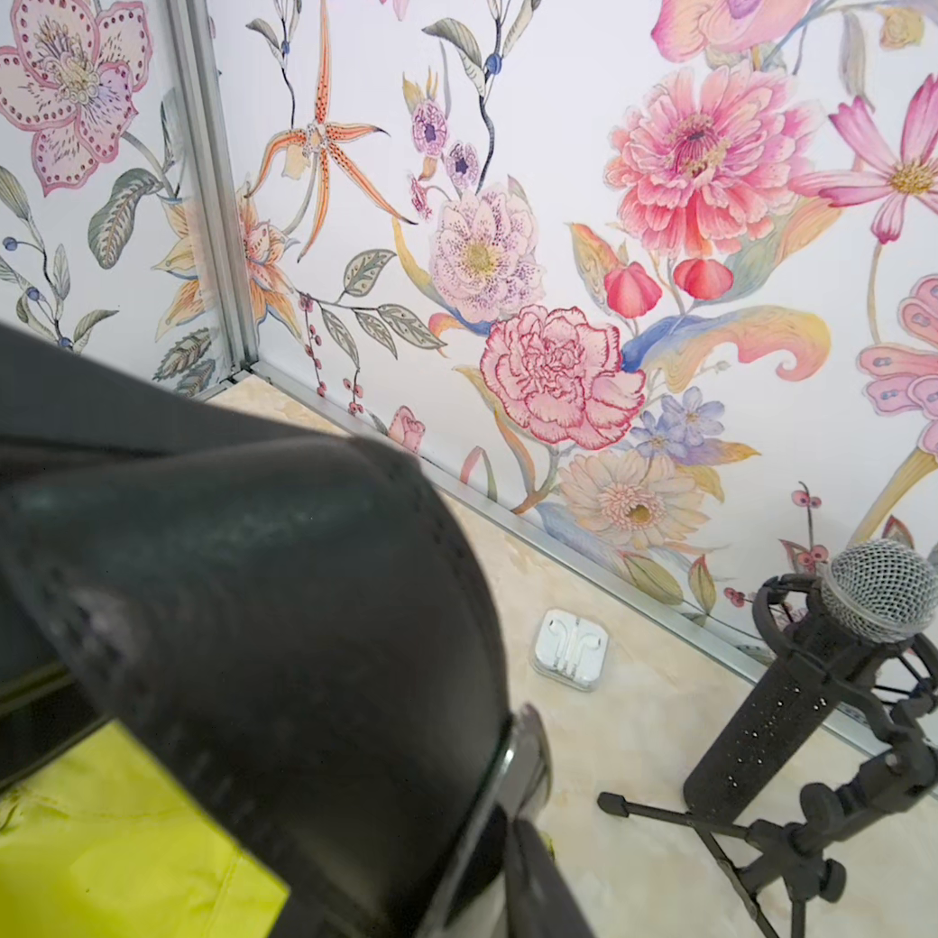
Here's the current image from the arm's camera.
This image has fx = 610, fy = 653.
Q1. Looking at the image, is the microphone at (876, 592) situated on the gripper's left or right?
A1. Right.

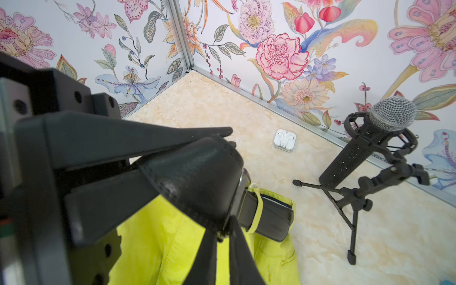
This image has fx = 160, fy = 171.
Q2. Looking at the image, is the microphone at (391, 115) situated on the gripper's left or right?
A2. Right.

